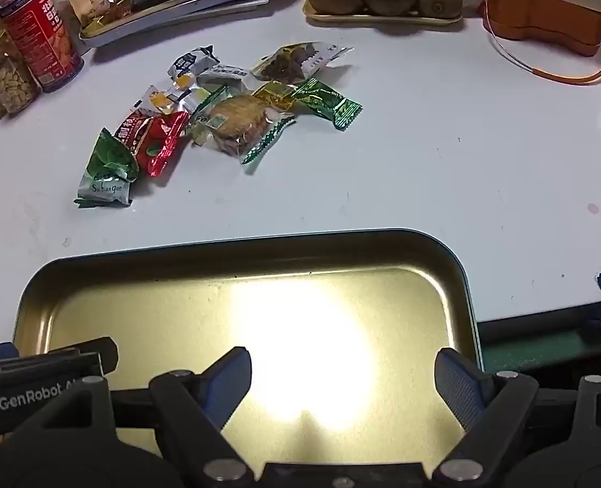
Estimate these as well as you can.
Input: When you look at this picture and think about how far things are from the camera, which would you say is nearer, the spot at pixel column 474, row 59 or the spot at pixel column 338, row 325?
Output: The spot at pixel column 338, row 325.
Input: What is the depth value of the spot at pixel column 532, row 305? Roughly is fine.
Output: 23 centimeters.
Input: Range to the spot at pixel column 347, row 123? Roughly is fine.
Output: 33 centimeters.
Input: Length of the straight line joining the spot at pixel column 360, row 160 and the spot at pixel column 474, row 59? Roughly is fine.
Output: 19 centimeters.
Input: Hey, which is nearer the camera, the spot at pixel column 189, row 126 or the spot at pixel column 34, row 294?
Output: The spot at pixel column 34, row 294.
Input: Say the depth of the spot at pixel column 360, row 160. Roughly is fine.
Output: 31 centimeters.
